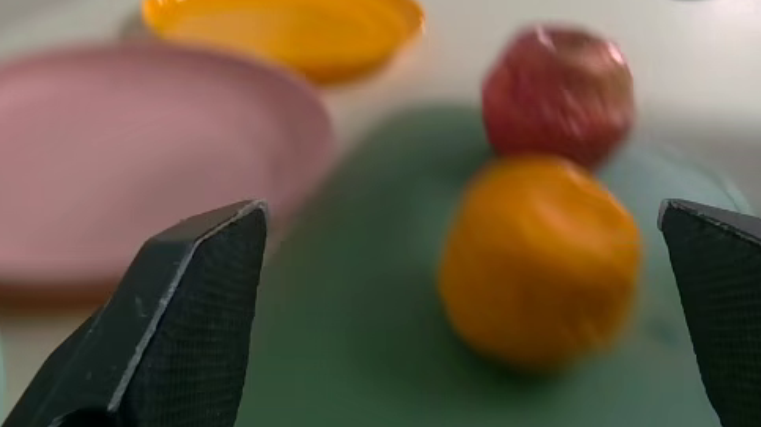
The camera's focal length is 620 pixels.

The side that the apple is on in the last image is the right.
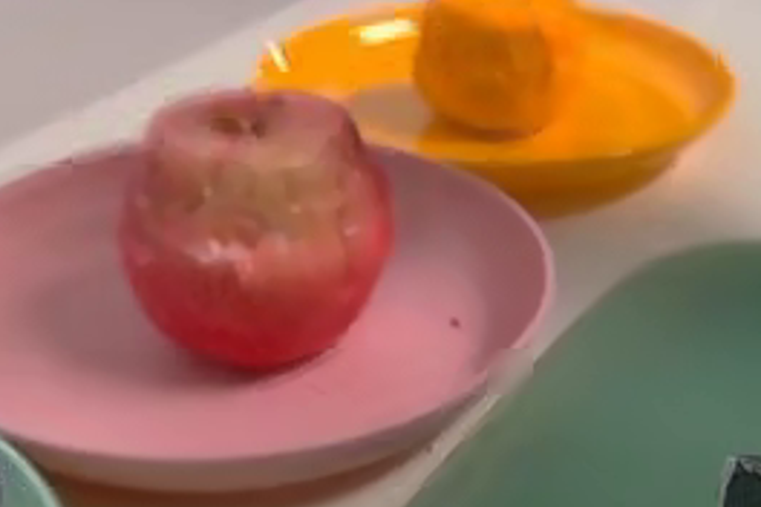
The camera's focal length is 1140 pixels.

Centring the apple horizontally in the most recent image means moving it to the right.
